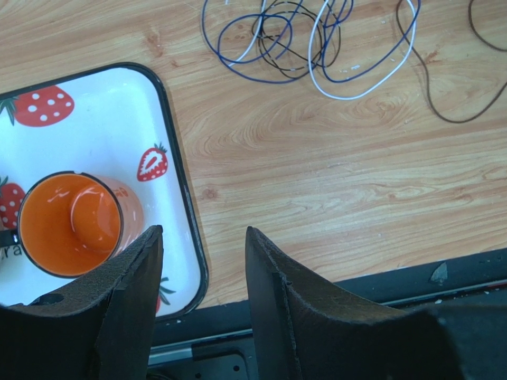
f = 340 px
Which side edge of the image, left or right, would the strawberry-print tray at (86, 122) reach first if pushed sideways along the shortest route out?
left
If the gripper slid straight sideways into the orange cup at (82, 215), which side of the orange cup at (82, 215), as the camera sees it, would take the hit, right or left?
right
